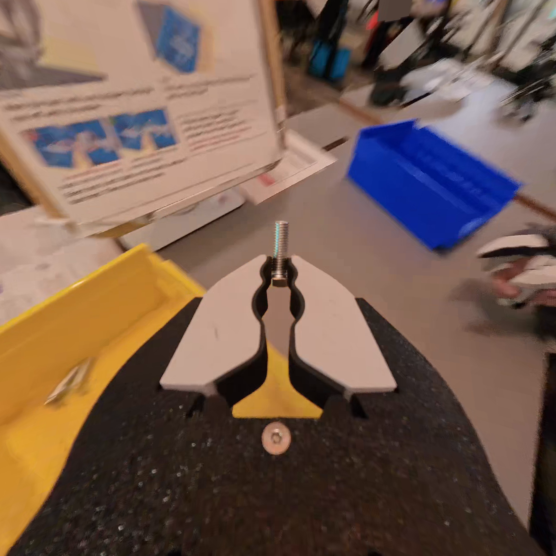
What's the z-distance of the yellow bin at (75, 316) from the camera?
(A) 9 in (B) 15 in (C) 25 in (D) 43 in
A
Say whether the cardboard stand at (135, 105) is located less than 7 in from the camera that shot this.
(A) Yes (B) No
B
Distance of point (61, 458) from the lens?
(A) 5 in (B) 3 in (C) 9 in (D) 14 in
C
Which is nearer to us in this shot, point (292, 30) or the silver bolt at (281, 240)?
(A) point (292, 30) (B) the silver bolt at (281, 240)
B
Judging from the image, how far is point (292, 30) from the cardboard stand at (135, 105)?
(A) 171 in (B) 349 in
A
Distance of the yellow bin at (75, 316) relative to the silver bolt at (281, 240)?
(A) 14 in (B) 9 in
B
Find which of point (420, 318) and point (415, 56) lies farther from the camera.
(A) point (415, 56) (B) point (420, 318)
A
